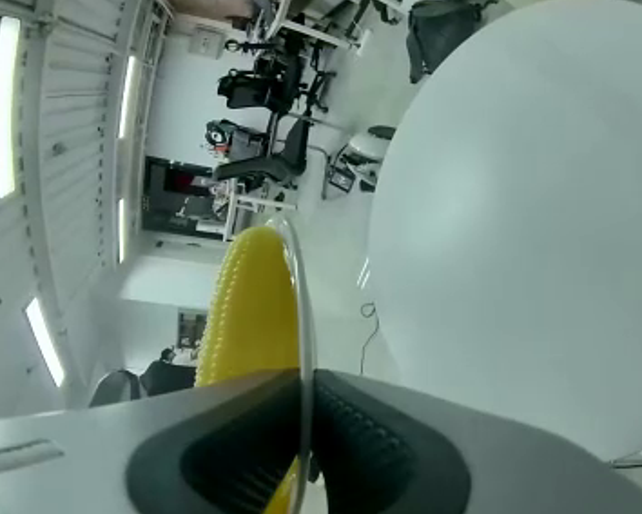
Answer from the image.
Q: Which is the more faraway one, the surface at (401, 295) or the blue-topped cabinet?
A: I can't find the blue-topped cabinet in this picture.
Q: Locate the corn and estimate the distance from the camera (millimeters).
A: (251, 313), 117 millimetres
